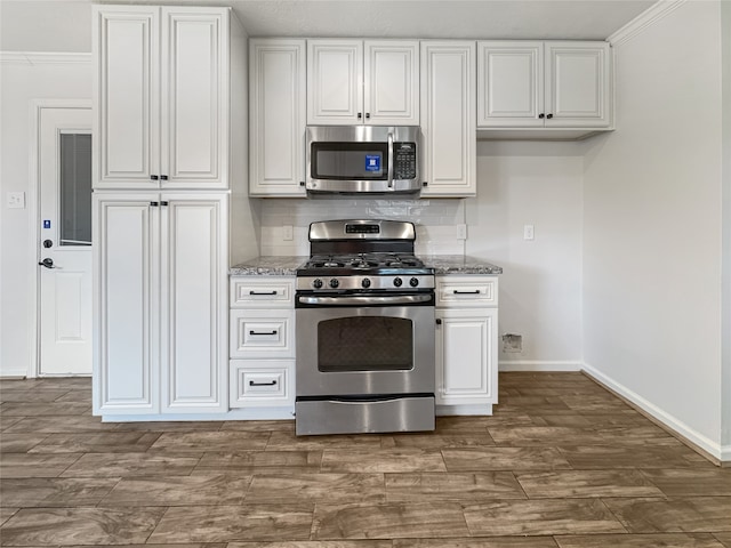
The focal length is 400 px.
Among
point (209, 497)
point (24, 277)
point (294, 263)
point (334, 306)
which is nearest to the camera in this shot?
point (209, 497)

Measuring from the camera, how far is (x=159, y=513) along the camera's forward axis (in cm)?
161

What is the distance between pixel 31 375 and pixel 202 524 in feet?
8.33

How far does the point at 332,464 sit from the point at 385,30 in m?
2.59

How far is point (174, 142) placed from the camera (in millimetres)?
2316

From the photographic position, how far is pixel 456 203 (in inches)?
122

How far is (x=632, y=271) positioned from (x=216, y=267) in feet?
8.55

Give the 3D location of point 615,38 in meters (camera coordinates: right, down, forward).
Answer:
(1.66, -1.57, 2.68)

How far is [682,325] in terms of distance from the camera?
2197mm

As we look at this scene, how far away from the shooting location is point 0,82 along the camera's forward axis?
3062mm

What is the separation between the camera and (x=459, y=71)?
2.70 metres

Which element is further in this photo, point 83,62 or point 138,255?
point 83,62

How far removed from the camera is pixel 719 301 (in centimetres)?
196

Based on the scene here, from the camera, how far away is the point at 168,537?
58.4 inches

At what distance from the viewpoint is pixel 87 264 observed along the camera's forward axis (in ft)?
10.3

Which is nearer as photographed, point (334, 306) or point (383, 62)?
point (334, 306)

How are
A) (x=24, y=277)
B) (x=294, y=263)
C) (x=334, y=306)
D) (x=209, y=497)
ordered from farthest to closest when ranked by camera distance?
(x=24, y=277) → (x=294, y=263) → (x=334, y=306) → (x=209, y=497)

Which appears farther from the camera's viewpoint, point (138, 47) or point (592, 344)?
point (592, 344)

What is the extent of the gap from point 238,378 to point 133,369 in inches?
23.8

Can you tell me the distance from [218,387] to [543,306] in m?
2.48

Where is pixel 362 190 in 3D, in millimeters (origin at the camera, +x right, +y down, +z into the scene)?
(-19, -554, 2652)

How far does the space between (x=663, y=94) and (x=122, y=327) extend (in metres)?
3.39

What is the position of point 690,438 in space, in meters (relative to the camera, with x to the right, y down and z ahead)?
(1.71, 0.87, 2.12)
